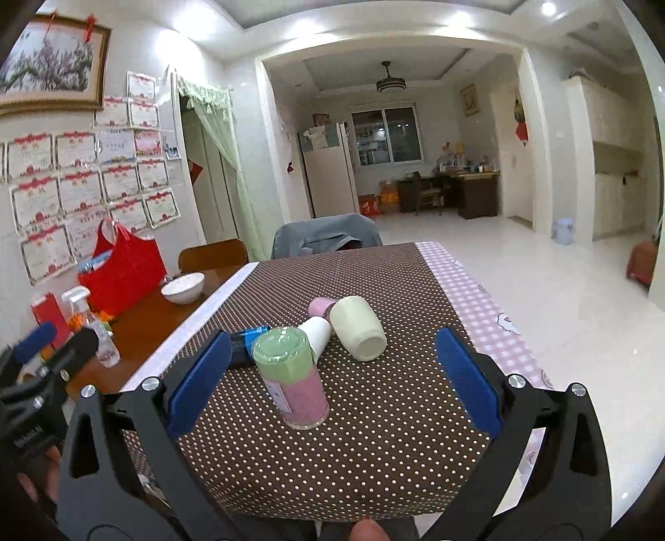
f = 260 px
Prompt: Point to a cream cup. Answer in JSON.
Response: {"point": [358, 333]}

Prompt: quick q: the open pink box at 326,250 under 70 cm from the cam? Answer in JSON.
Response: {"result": null}

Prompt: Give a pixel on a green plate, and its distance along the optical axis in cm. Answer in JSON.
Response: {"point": null, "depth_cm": null}

